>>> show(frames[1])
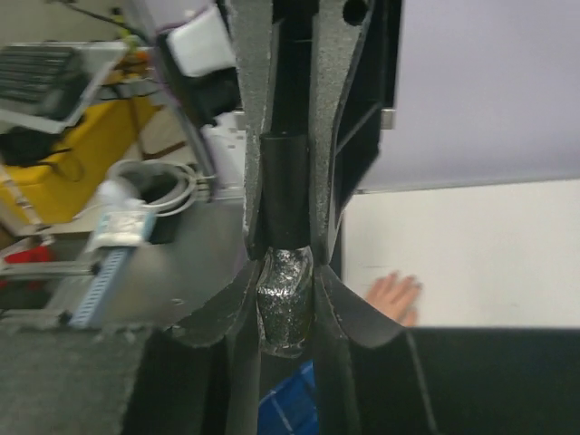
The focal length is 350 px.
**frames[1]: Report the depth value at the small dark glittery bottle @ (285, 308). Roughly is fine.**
approx. 4 inches

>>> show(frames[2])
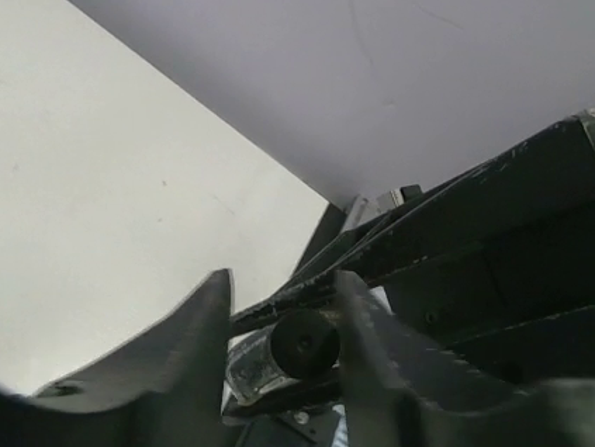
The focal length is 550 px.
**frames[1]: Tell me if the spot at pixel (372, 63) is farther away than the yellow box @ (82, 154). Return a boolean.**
false

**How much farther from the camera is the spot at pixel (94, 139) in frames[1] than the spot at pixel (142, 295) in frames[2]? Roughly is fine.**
71 inches

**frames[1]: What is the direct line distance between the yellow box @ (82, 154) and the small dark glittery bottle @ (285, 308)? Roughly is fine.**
approx. 105 inches

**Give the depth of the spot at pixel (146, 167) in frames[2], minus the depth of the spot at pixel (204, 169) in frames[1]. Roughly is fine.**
-7 inches

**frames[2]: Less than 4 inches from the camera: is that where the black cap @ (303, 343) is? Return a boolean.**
false

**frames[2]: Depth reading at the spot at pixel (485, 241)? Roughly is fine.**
approx. 6 inches

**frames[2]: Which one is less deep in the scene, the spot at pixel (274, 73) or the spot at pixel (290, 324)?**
the spot at pixel (290, 324)

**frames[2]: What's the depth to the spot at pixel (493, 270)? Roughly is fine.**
approx. 7 inches

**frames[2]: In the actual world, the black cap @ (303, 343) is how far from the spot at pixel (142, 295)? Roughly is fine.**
approx. 21 inches

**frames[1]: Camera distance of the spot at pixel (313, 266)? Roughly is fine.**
approx. 5 inches

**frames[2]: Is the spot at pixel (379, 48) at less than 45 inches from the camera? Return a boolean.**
true

